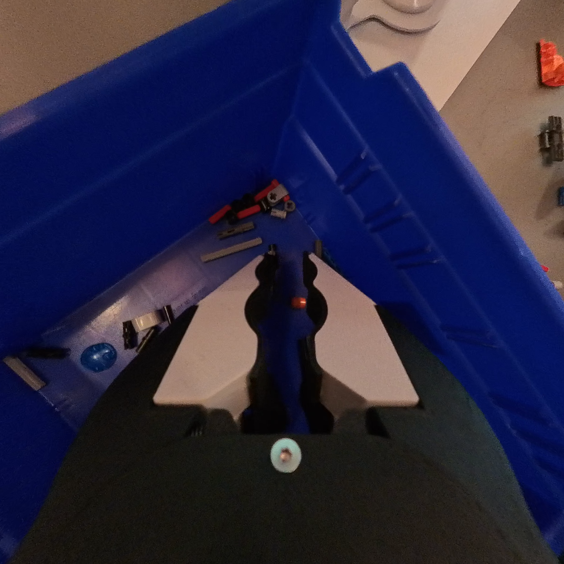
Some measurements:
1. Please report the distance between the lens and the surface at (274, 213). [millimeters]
About 161 millimeters from the camera.
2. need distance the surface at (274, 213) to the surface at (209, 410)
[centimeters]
Around 12.4 centimeters.
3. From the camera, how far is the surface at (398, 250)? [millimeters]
Around 118 millimeters.
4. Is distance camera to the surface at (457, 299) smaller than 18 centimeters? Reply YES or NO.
YES.
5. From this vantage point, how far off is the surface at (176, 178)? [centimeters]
The camera is 10.3 centimeters from the surface at (176, 178).
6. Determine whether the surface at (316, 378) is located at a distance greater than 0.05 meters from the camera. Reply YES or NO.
YES.
